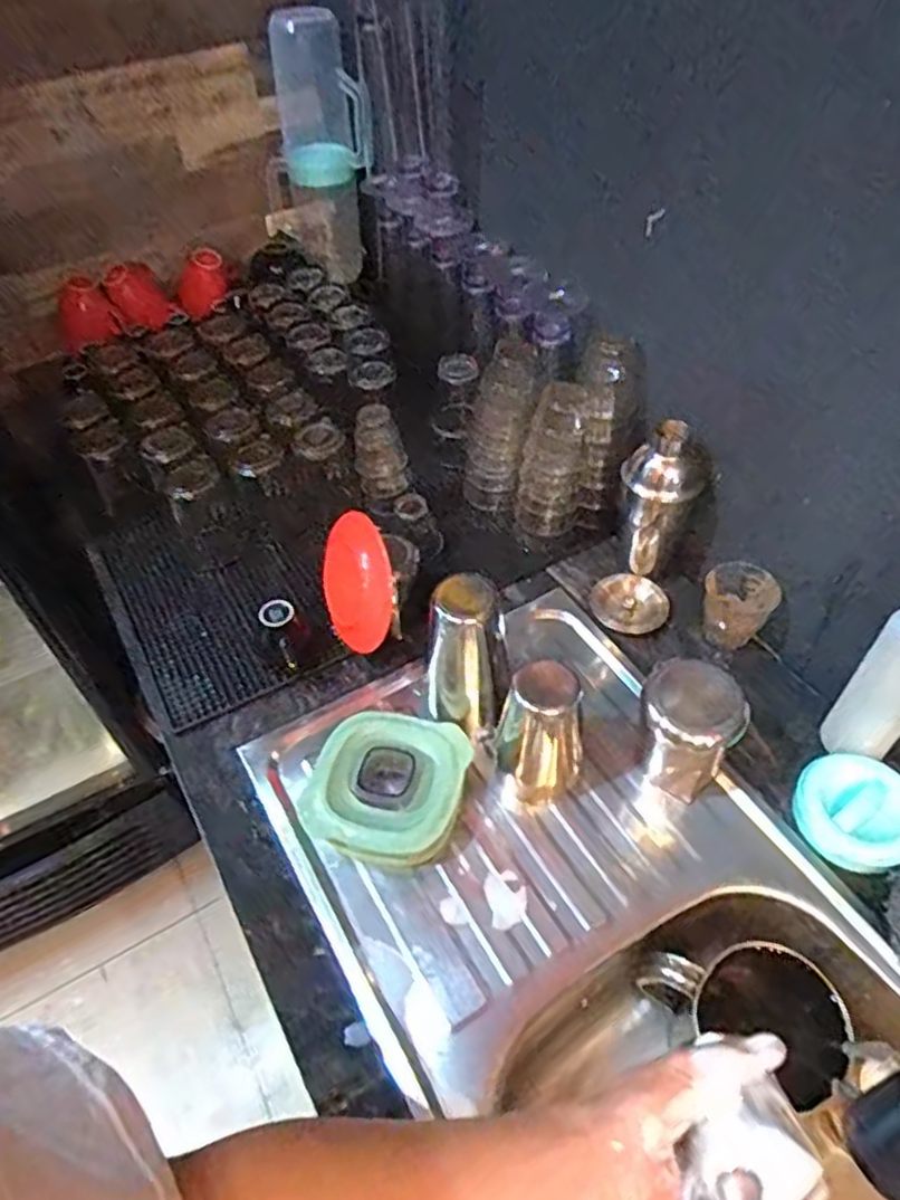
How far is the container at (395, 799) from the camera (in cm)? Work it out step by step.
Opposite edges: (311, 772), (459, 811)
True size ~ 14.3 cm
Size in pixels = sqrt((459 - 311)**2 + (811 - 772)**2) = 153 px
Focal length ~ 750 px
Distance = focal length * true size / size in pixels = 750 * 14.3 / 153 = 70.1 cm
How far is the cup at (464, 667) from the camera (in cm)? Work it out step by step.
Opposite edges: (478, 573), (470, 739)
True size ~ 15.5 cm
Size in pixels = sqrt((478 - 470)**2 + (739 - 573)**2) = 166 px
Distance = focal length * true size / size in pixels = 750 * 15.5 / 166 = 70.0 cm
